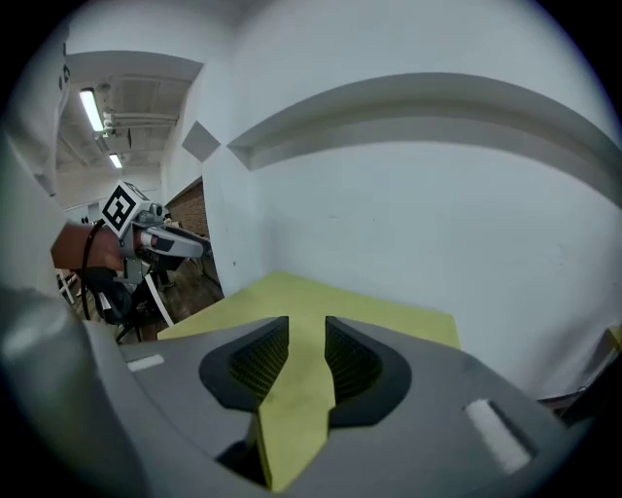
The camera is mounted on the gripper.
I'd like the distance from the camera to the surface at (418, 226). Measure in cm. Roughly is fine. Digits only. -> 43
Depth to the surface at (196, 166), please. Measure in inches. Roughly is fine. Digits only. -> 44
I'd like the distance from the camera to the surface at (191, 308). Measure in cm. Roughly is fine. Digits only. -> 148
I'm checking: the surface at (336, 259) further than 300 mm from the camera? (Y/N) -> Y
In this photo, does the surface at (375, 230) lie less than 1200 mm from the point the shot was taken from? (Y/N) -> Y
